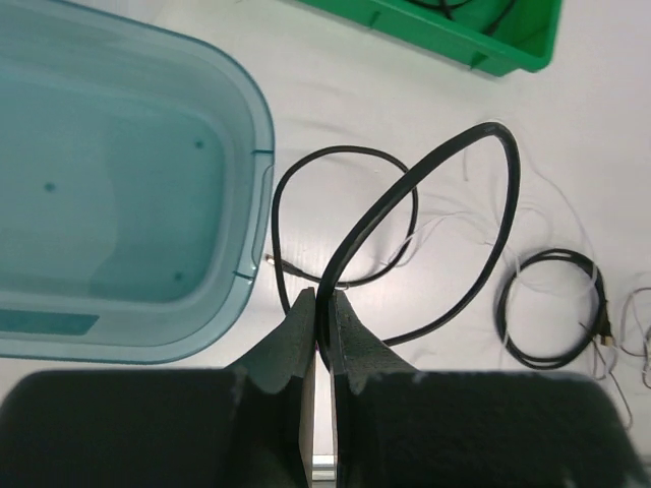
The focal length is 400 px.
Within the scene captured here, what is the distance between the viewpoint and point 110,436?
0.031 meters

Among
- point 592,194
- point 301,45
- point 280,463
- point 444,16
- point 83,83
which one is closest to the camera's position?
point 280,463

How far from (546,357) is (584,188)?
0.216 metres

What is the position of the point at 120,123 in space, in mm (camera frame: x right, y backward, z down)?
(-191, -364, -116)

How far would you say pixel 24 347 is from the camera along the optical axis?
0.913 feet

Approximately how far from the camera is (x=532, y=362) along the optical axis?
0.479 m

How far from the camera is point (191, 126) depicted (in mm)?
380

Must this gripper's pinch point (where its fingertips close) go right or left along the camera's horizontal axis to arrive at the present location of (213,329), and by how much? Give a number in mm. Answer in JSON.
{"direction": "left", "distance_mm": 88}

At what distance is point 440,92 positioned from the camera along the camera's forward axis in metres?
0.446

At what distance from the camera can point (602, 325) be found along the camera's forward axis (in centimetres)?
49.2

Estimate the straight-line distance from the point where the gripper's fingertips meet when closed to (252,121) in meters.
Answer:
0.212

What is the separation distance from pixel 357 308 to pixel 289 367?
0.352 m

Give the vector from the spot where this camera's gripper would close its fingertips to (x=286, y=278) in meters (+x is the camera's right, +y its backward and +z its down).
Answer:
(-0.041, -0.255, 0.011)

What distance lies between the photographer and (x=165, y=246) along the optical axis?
0.375 m

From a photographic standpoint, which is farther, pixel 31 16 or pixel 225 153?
pixel 225 153

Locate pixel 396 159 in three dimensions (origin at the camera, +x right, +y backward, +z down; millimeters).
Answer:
(74, -431, -98)

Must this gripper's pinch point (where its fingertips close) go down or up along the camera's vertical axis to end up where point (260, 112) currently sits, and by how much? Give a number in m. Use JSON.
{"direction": "up", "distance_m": 0.126}

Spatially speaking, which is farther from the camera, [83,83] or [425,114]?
[425,114]

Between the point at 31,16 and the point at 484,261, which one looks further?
the point at 484,261

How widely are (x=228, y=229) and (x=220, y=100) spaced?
0.385 ft

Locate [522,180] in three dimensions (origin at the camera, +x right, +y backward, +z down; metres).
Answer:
(0.232, -0.474, -0.083)

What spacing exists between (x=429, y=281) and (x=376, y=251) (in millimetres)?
71

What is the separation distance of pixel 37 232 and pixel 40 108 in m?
0.109

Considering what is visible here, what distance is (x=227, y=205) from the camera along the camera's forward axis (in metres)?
0.388

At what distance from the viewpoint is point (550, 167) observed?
48.4cm

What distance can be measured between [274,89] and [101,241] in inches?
8.65

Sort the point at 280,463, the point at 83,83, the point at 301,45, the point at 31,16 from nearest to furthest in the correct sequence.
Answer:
the point at 280,463 → the point at 31,16 → the point at 83,83 → the point at 301,45
